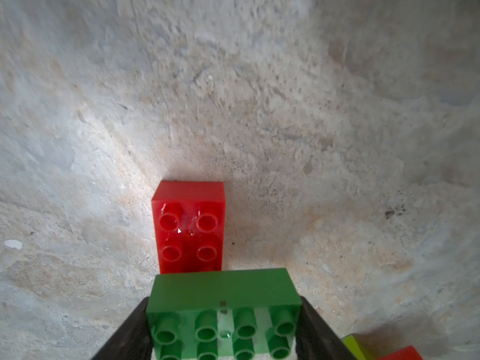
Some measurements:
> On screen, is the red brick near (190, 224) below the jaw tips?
no
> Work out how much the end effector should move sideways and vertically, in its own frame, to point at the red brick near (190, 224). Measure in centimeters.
left: 1.4 cm, up: 3.5 cm
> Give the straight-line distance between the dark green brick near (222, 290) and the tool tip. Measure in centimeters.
1.4 cm
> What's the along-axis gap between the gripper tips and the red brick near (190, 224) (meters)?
0.011 m
